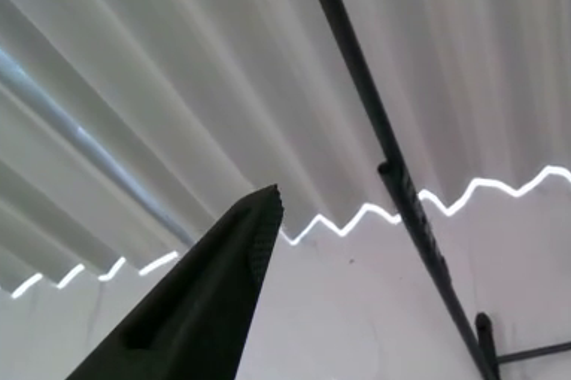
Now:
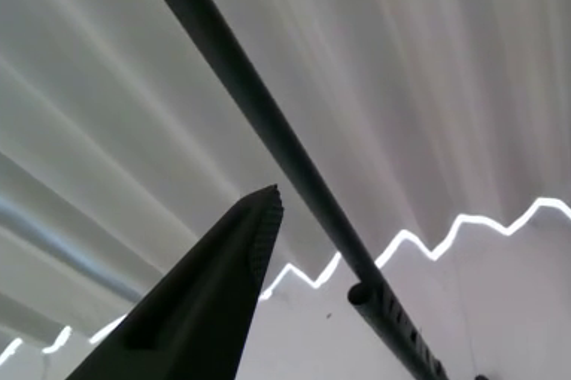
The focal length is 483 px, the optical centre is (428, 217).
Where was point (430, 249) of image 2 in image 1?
[446, 207]
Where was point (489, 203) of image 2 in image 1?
[502, 169]
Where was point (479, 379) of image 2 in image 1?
[480, 315]
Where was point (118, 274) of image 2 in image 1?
[171, 211]
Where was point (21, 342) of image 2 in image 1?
[83, 268]
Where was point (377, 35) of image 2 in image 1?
[412, 4]
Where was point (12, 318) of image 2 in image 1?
[79, 244]
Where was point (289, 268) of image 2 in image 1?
[319, 219]
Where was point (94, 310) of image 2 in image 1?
[147, 244]
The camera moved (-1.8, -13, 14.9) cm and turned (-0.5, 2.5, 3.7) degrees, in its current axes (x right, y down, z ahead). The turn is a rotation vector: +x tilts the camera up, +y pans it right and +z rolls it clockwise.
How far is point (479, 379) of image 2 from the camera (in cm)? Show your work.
Same point in image 1: (480, 315)
Lens distortion: small
With the camera's turn undone = (480, 315) rotated by (0.5, -2.5, -3.7) degrees = (465, 307)
Disparity in y = 307 - 379 = -72 px
Pixels from centre = 307 - 217 = 90 px
Depth = (focal length · move down - pixels from centre · move ahead) / disparity = (483 · (-13) - 90 · 14.9) / (-72) = (-6279 - 1341) / (-72) = -7620 / (-72) = 105.8 cm
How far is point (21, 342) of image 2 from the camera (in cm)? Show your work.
Same point in image 1: (83, 268)
Lens distortion: too large to triangulate
Estimated depth ≈ 142.2 cm
